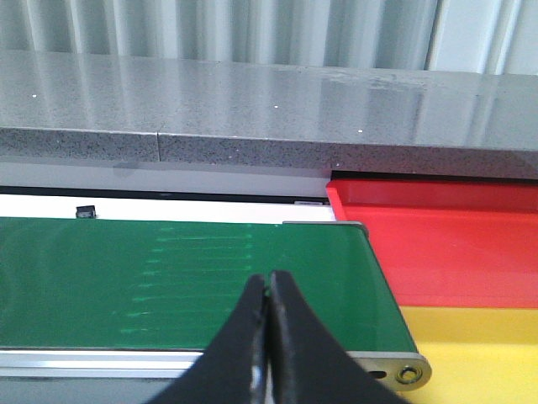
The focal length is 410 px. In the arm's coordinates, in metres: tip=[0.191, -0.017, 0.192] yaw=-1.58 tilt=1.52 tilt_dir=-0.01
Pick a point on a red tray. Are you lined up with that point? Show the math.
Red tray: at (455, 243)
Where the gripper would land if lowered vertically: below the image
Error right in the image ≈ 0.214 m
Error up in the image ≈ 0.330 m
Image right, in the arm's axes = (cos(yaw), sin(yaw)) = (cos(-1.58), sin(-1.58)) = (-0.009, -1.000)
Image up, in the arm's axes = (-sin(yaw), cos(yaw)) = (1.000, -0.009)
Move = error right * image right + error up * image up = 0.214 * (-0.009, -1.000) + 0.330 * (1.000, -0.009) = (0.328, -0.217) m
Target = tip + move = (0.191, -0.017) + (0.328, -0.217) = (0.519, -0.234) m
Length of the move = sqrt(0.328^2 + (-0.217)^2) = 0.393 m
Lined up (within 0.02 m)? 0.393 >= 0.02, so no
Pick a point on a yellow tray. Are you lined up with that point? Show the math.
Yellow tray: at (481, 351)
Where the gripper would land if lowered vertically: below the image
Error right in the image ≈ 0.169 m
Error up in the image ≈ 0.167 m
Image right, in the arm's axes = (cos(yaw), sin(yaw)) = (cos(-1.58), sin(-1.58)) = (-0.009, -1.000)
Image up, in the arm's axes = (-sin(yaw), cos(yaw)) = (1.000, -0.009)
Move = error right * image right + error up * image up = 0.169 * (-0.009, -1.000) + 0.167 * (1.000, -0.009) = (0.165, -0.171) m
Target = tip + move = (0.191, -0.017) + (0.165, -0.171) = (0.356, -0.188) m
Length of the move = sqrt(0.165^2 + (-0.171)^2) = 0.238 m
Lined up (within 0.02 m)? 0.238 >= 0.02, so no
